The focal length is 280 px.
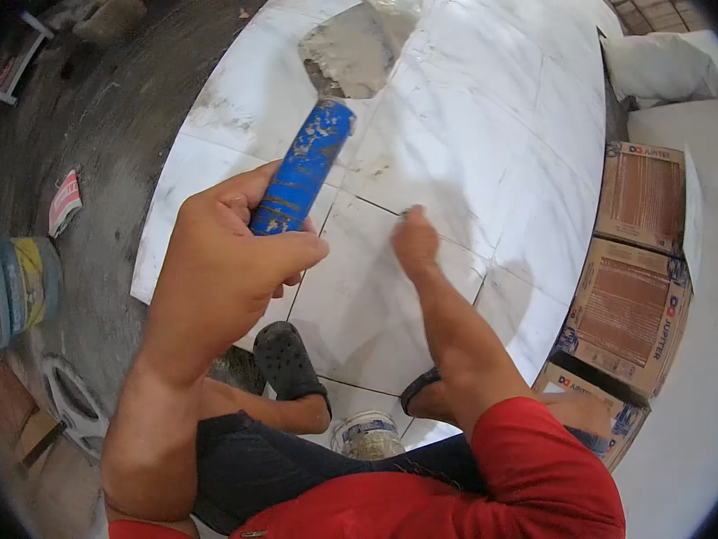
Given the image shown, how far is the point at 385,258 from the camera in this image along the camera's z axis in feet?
1.910

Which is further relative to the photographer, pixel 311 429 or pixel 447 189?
pixel 447 189

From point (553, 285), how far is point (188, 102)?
43.25 inches

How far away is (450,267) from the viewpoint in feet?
2.018

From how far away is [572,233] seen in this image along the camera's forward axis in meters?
0.681

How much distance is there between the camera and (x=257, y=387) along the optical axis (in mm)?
623

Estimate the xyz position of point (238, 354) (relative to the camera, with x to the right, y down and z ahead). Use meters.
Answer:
(-0.289, 0.204, 0.600)

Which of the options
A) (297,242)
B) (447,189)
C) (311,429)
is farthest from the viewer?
(447,189)

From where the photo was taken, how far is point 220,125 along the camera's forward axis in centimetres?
48.1

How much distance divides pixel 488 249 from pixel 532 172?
27.1 centimetres

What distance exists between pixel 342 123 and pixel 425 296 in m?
0.298

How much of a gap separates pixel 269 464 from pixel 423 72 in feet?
2.586

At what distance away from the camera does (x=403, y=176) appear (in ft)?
1.861

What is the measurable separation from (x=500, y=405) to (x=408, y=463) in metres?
0.203

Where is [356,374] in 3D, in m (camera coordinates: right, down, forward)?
(-0.006, 0.247, 0.619)

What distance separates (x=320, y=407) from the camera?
0.534 meters

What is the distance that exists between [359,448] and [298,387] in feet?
0.648

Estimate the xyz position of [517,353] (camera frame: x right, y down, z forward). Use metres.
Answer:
(0.460, 0.243, 0.687)

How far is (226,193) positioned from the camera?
0.141m

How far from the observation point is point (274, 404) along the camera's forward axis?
1.277ft

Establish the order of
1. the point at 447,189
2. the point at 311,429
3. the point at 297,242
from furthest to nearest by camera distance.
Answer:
the point at 447,189 → the point at 311,429 → the point at 297,242
